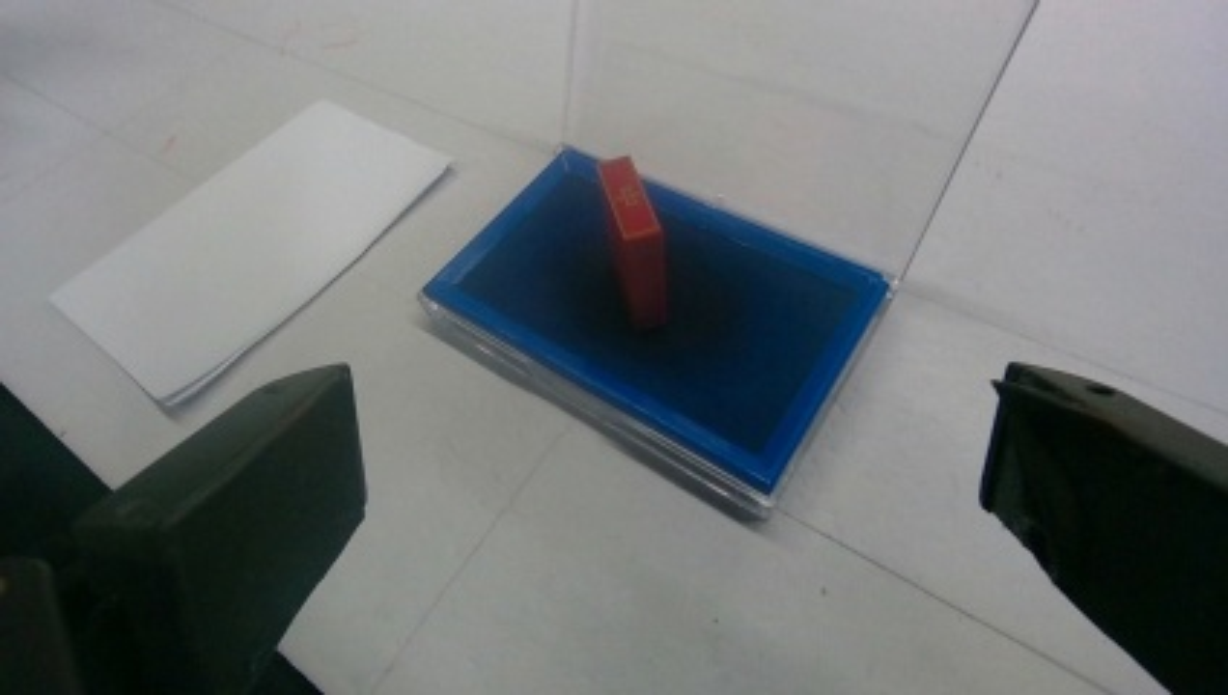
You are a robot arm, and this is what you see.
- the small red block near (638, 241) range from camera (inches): 6.4
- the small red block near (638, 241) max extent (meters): 0.050
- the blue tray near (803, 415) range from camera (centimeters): 17.7
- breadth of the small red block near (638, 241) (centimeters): 1.4
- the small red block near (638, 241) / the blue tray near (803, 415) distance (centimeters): 6.8
